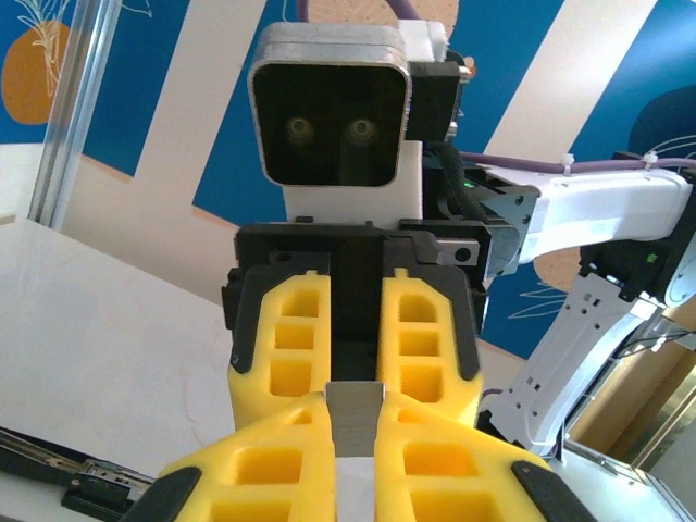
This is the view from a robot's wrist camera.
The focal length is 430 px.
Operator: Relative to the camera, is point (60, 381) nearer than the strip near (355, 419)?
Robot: no
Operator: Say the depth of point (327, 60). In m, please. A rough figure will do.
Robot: That's 0.11 metres.
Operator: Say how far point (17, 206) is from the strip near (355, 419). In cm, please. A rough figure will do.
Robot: Looks like 84 centimetres.
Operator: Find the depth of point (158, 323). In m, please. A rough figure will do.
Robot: Approximately 0.62 metres.
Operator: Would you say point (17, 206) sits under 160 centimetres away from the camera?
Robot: yes
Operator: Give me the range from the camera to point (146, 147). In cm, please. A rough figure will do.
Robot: 74 centimetres from the camera.
